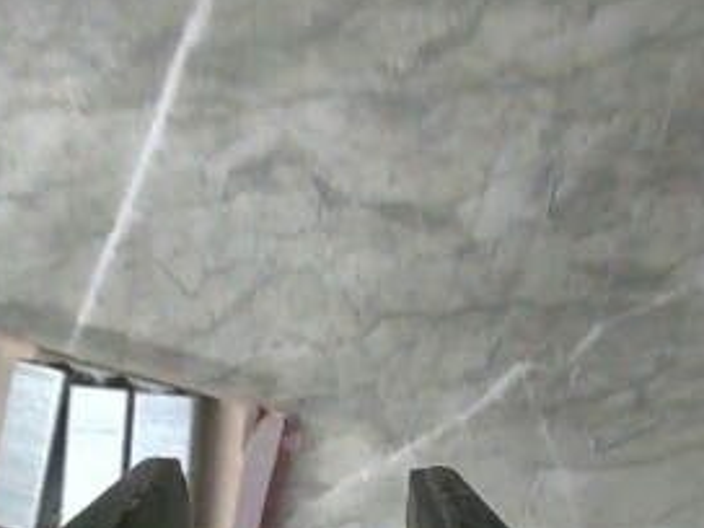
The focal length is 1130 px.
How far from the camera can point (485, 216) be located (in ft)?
0.69

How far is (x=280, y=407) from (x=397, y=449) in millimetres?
24

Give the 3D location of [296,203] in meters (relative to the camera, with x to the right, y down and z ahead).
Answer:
(-0.011, -0.011, 0.216)

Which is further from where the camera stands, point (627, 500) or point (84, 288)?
point (84, 288)

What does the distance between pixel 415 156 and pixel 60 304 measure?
3.01 inches

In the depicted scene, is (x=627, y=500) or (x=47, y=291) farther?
(x=47, y=291)

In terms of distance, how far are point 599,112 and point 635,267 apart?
29 mm

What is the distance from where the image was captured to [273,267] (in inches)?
8.52

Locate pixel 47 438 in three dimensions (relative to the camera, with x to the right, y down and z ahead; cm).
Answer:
(-6.0, 3.5, 21.9)

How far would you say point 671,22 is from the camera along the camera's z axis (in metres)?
0.20

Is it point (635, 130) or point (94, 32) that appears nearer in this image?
point (635, 130)

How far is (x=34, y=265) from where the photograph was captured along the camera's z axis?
0.23 metres

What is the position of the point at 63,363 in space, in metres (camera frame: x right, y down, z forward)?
(-0.058, 0.020, 0.224)

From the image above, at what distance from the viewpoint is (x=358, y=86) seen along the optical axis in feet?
0.71

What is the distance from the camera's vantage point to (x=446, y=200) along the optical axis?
8.29 inches

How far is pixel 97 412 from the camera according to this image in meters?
0.21

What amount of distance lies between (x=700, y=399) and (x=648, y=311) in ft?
0.06

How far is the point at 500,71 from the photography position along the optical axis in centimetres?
21.0

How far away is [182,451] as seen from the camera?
0.693 feet
